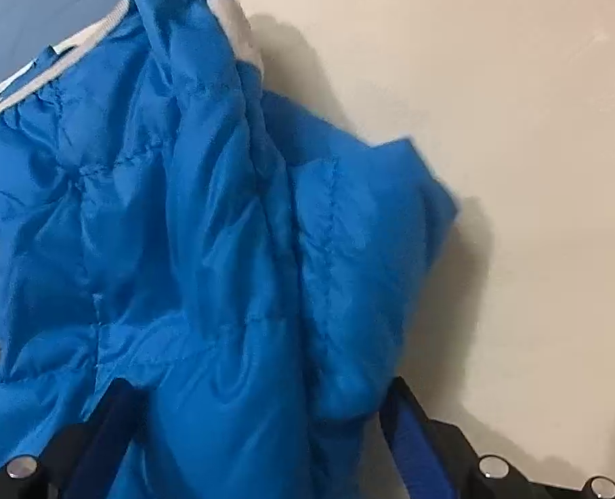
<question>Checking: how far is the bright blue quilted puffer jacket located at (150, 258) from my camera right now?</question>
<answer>4.7 inches</answer>
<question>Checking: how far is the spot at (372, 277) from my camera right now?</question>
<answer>4.1 inches</answer>
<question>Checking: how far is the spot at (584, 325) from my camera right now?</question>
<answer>4.6 inches</answer>
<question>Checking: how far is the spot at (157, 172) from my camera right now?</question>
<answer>4.7 inches</answer>
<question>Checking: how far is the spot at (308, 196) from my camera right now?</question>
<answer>4.4 inches</answer>
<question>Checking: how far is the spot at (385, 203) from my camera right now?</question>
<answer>4.2 inches</answer>
